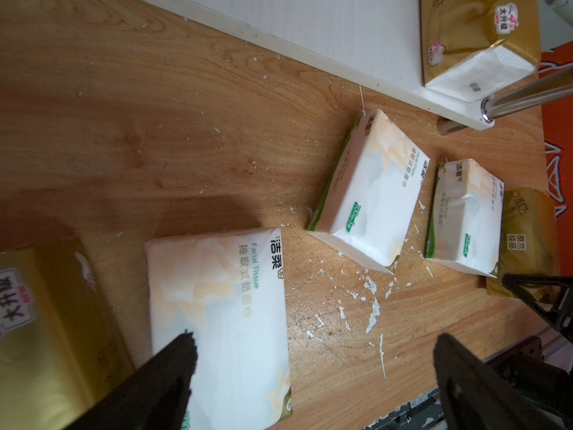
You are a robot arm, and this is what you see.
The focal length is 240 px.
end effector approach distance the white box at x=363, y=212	13 centimeters
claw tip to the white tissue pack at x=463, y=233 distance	28 centimeters
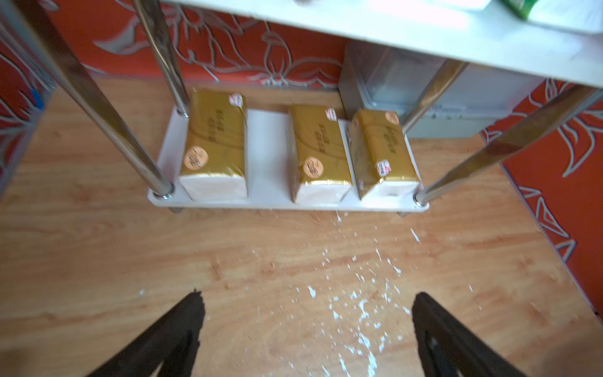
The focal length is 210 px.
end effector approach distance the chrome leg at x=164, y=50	29 centimeters
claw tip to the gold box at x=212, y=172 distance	23 centimeters
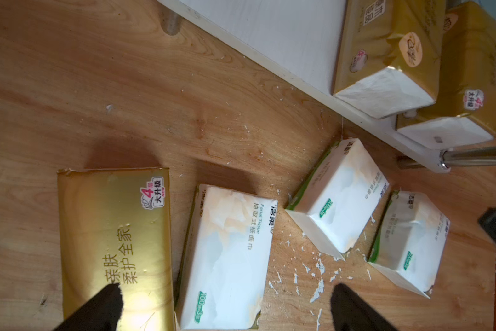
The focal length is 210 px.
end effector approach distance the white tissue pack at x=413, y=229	19 centimeters
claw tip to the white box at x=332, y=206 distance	22 centimeters
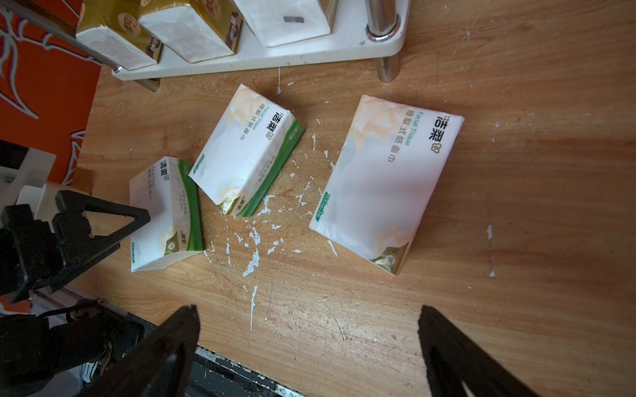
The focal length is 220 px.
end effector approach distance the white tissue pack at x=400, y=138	13 centimeters
